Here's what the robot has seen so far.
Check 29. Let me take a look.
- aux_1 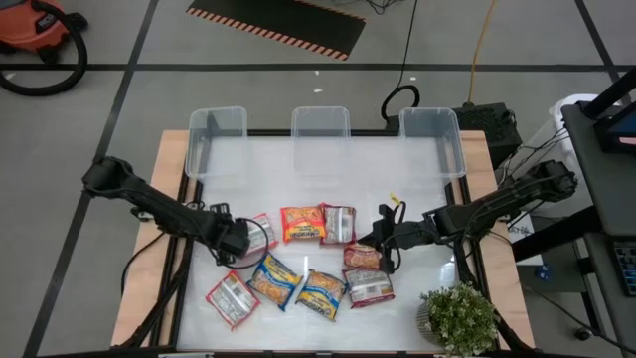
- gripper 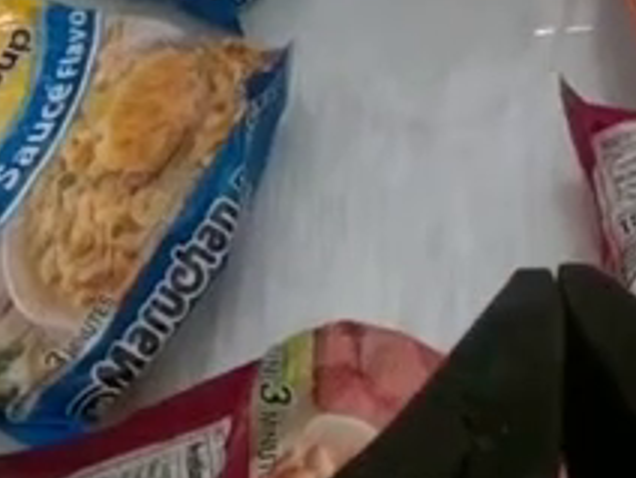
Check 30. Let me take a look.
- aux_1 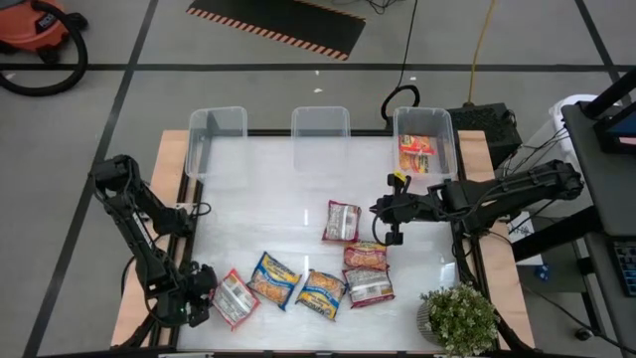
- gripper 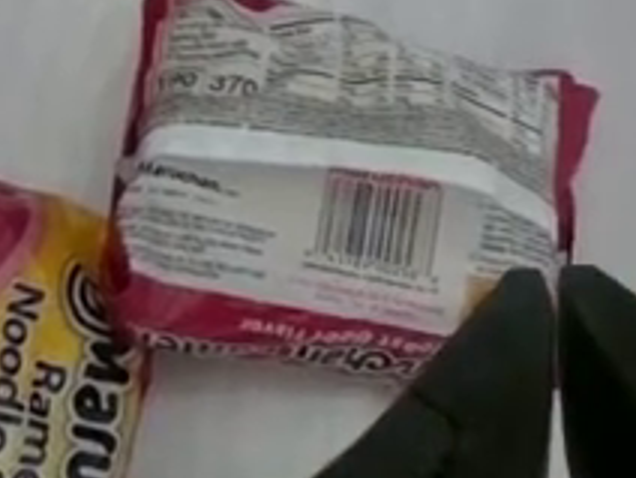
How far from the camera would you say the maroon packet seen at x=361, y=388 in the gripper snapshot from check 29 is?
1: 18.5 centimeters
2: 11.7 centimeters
1: 18.5 centimeters
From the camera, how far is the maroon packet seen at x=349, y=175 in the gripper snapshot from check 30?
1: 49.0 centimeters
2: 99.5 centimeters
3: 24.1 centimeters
3: 24.1 centimeters
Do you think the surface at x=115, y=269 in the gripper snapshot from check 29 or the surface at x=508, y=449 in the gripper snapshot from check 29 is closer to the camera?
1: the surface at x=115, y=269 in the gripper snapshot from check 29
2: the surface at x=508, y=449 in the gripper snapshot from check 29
2: the surface at x=508, y=449 in the gripper snapshot from check 29
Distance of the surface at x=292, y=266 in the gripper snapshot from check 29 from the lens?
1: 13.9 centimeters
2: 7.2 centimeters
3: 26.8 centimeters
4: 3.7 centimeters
3: 26.8 centimeters
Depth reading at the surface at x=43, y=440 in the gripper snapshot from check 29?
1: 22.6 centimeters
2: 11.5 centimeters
1: 22.6 centimeters
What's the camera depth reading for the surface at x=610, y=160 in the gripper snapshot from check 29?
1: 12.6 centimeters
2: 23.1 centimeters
2: 23.1 centimeters
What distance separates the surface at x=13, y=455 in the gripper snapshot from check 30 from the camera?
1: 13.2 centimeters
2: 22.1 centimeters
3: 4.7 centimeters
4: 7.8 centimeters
2: 22.1 centimeters
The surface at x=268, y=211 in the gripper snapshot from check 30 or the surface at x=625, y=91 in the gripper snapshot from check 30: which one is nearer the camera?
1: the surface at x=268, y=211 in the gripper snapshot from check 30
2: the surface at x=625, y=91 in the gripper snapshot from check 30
1: the surface at x=268, y=211 in the gripper snapshot from check 30
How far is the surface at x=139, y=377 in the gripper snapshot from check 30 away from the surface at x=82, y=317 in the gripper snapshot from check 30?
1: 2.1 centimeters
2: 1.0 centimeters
1: 2.1 centimeters
